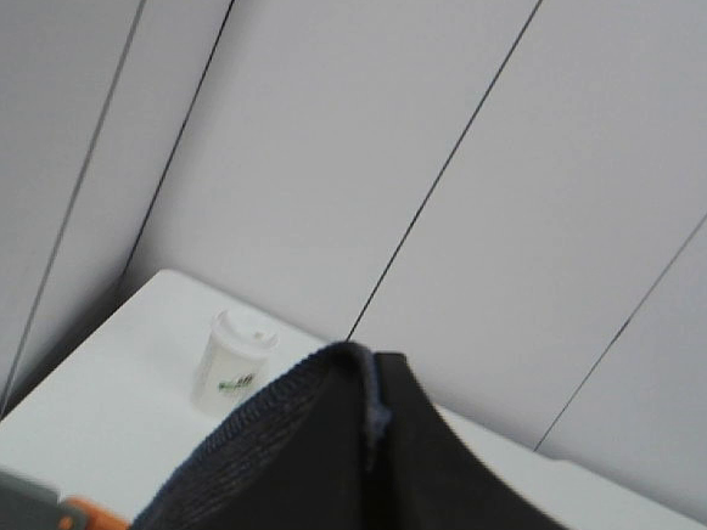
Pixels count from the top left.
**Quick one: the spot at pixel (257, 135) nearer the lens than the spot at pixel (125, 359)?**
no

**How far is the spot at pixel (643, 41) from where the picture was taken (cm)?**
84.3

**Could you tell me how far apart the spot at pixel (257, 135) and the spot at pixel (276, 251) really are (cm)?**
19.5

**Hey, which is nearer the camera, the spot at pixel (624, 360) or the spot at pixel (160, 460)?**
spot at pixel (160, 460)

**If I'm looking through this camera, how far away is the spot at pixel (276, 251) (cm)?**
100.5

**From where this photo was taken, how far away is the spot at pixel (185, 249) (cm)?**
101.1

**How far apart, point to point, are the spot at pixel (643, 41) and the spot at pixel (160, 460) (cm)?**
83.9

